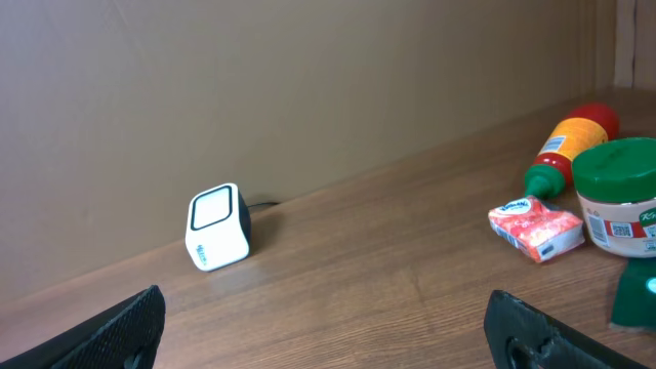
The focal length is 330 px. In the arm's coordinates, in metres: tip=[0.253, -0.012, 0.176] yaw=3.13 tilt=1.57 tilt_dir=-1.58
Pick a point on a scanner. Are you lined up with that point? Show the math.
Scanner: pixel (218, 227)
Where the gripper would land if lowered straight down: below the picture
Gap right in the picture ~ -0.220 m
Gap up in the picture ~ 0.356 m
Picture right, in the arm's axes = (cos(yaw), sin(yaw)) = (cos(3.13), sin(3.13)) = (-1.000, 0.012)
Picture up, in the arm's axes = (-sin(yaw), cos(yaw)) = (-0.012, -1.000)
Move = gap right * picture right + gap up * picture up = -0.220 * (-1.000, 0.012) + 0.356 * (-0.012, -1.000) = (0.216, -0.359) m
New position = tip + move = (0.253, -0.012) + (0.216, -0.359) = (0.469, -0.371) m
Distance to move = sqrt(0.216**2 + (-0.359)**2) = 0.419 m
Lined up (within 0.02 m)? 0.419 >= 0.02, so no
